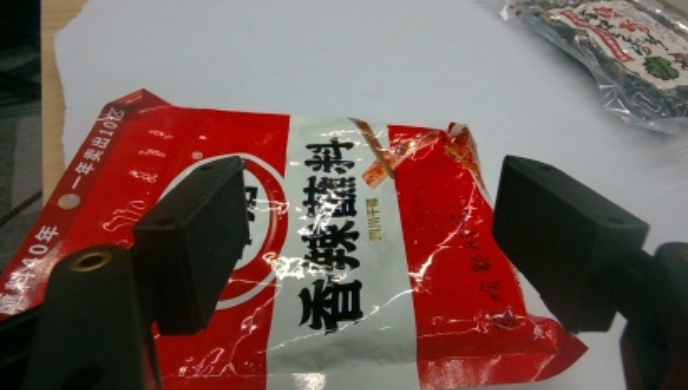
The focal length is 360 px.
1. So how far is the spot at pixel (297,171) from the red packet at (345,263)?
a: 30 millimetres
b: 43 millimetres
c: 61 millimetres
c
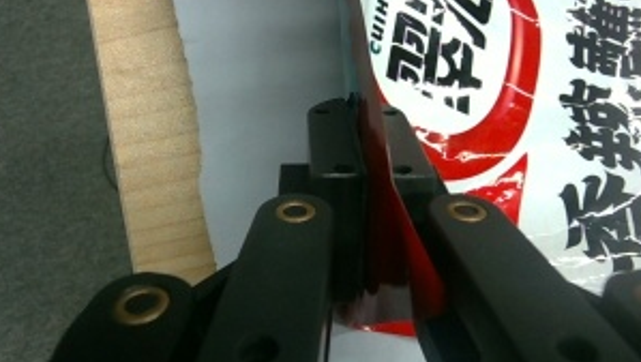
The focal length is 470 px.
2. So how far is the spot at pixel (73,84) from the red bag at (554,65)?
a: 535 millimetres
b: 1462 millimetres
c: 885 millimetres
c
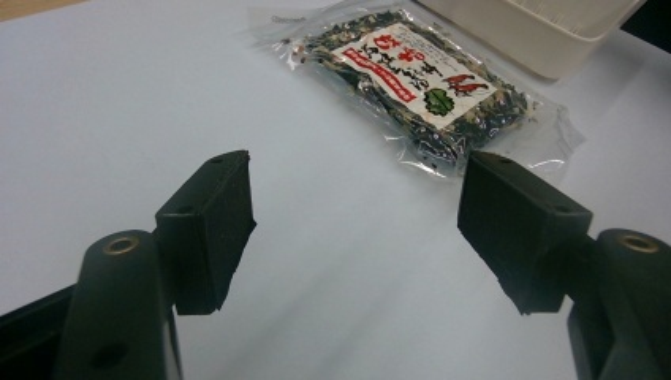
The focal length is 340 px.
3. So how far is the spot at pixel (629,122) from the packet at (418,79)?
a: 231 millimetres
b: 123 millimetres
a
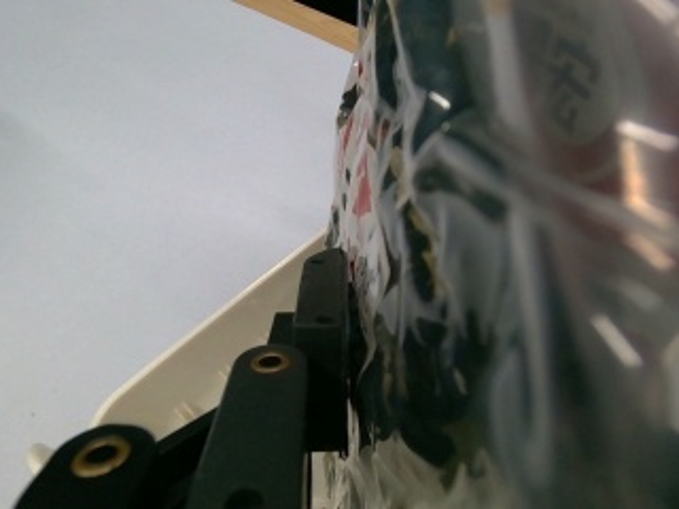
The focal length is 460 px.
4. So how far is the spot at pixel (153,382) from the spot at pixel (255,75)?
a: 308 millimetres
b: 164 millimetres
a
